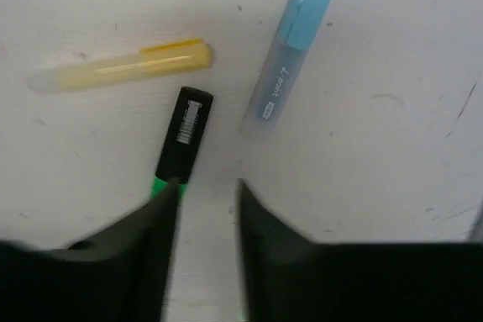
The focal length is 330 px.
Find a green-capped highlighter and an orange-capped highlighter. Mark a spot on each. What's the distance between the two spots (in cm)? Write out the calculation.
Green-capped highlighter: at (192, 106), depth ≈ 23.2 cm
Orange-capped highlighter: at (189, 55), depth ≈ 20.9 cm
Difference across the image ≈ 2.9 cm
Depth difference = 23.2 - 20.9 = 2.3 cm
Distance = √(difference across the image² + depth difference²) = √(2.9² + 2.3²) = 3.7 cm
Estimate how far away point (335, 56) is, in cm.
23.3
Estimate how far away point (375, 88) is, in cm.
24.6
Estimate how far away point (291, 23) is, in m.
0.208
